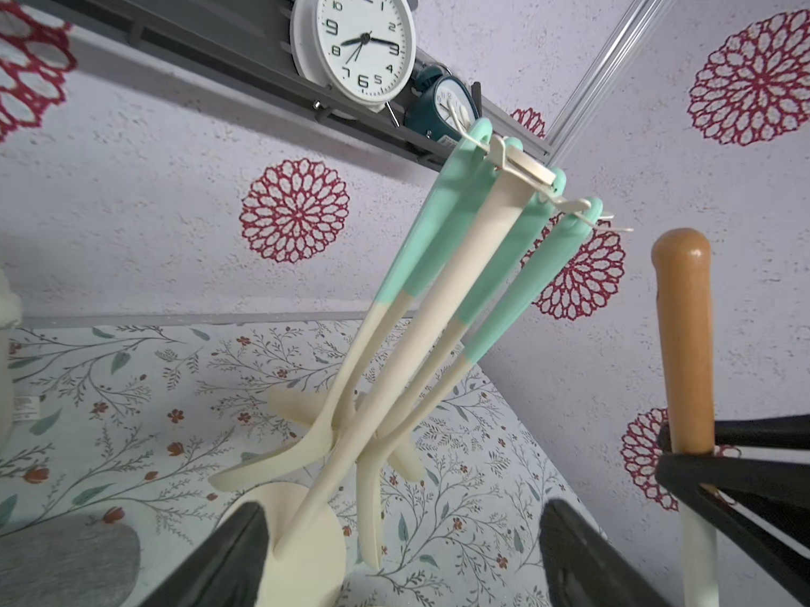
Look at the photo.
In the gripper's forward direction, the gap from the tips to the white alarm clock at (354, 38) measures 32.3 centimeters.
The horizontal and vertical correction to target the white alarm clock at (354, 38) is 5.1 centimeters to the left and 15.1 centimeters up.
